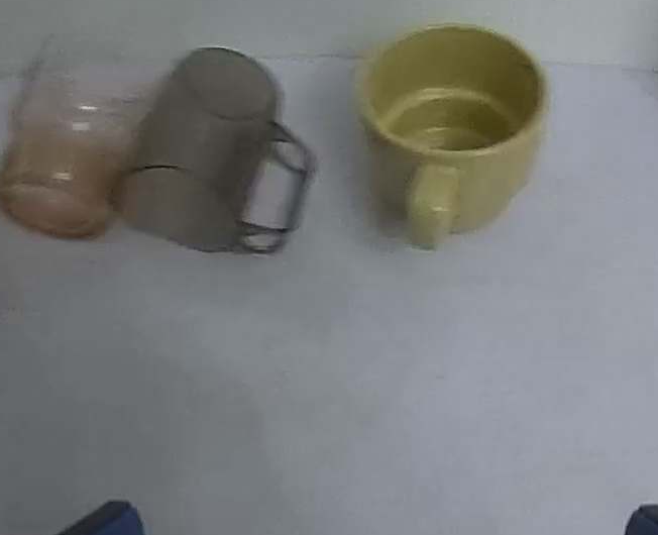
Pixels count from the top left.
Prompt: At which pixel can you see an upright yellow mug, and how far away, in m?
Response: (450, 128), 0.41 meters

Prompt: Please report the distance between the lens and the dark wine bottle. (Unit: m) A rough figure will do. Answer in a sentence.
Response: This image doesn't seem to have a dark wine bottle in it.

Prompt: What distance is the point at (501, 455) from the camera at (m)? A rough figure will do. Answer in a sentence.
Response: Relative to the camera, the point at (501, 455) sits at a depth of 0.32 meters.

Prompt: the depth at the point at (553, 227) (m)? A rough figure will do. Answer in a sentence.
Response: Along the camera's viewing axis, the point at (553, 227) is 0.39 meters out.

